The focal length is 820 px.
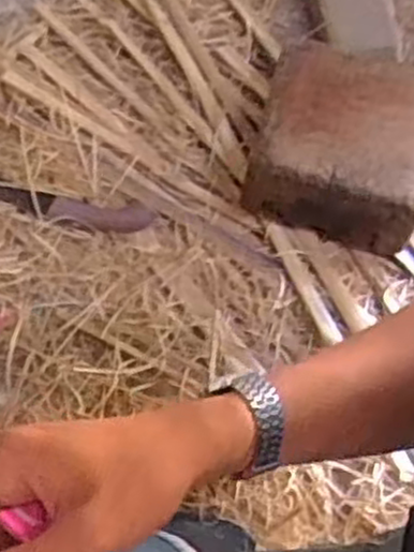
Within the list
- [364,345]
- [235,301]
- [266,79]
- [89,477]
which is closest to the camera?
[89,477]

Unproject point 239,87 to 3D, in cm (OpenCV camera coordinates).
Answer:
(4.5, -26.2, 115.2)

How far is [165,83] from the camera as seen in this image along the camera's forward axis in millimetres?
1161

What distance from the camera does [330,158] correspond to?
0.963 meters

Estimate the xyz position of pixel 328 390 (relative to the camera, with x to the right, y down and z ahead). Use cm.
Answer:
(6.7, 6.3, 44.7)

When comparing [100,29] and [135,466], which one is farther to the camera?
[100,29]

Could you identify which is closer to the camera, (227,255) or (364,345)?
(364,345)

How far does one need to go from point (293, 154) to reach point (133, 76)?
32.8cm

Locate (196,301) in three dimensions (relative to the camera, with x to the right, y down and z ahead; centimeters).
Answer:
(-1.3, 3.2, 99.7)

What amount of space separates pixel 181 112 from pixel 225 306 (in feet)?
0.981

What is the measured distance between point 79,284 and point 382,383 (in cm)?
59.6

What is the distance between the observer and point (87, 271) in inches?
39.72

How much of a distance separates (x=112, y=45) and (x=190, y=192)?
0.949ft

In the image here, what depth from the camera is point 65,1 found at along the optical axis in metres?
1.247

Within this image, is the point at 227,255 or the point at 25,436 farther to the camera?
the point at 227,255

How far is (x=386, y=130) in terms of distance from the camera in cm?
98.9

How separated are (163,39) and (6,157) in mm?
305

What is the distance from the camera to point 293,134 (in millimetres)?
969

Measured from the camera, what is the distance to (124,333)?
95.2 cm

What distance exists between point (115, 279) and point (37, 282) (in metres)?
0.095

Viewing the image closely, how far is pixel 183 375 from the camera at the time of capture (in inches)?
36.98

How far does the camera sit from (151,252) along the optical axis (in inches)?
40.42

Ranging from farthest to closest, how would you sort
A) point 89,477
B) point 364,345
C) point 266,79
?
point 266,79, point 364,345, point 89,477
